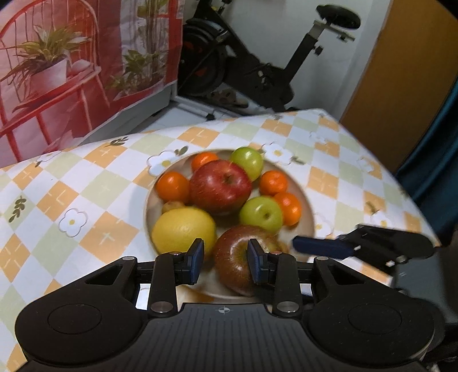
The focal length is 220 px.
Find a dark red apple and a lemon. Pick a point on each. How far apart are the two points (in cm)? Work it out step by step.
Dark red apple: at (220, 186), depth ≈ 21.4 cm
Lemon: at (175, 230), depth ≈ 18.4 cm
Offset across the image ≈ 5.5 cm
Depth offset = 21.4 - 18.4 = 3.0 cm
Straight-line distance = √(offset across the image² + depth offset²) = √(5.5² + 3.0²) = 6.3 cm
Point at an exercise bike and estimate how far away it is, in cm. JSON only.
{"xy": [207, 65], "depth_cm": 105.6}
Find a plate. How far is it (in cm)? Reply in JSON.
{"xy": [209, 286], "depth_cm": 19.2}
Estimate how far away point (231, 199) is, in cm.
21.7
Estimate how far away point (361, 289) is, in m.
0.06
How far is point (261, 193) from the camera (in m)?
0.28
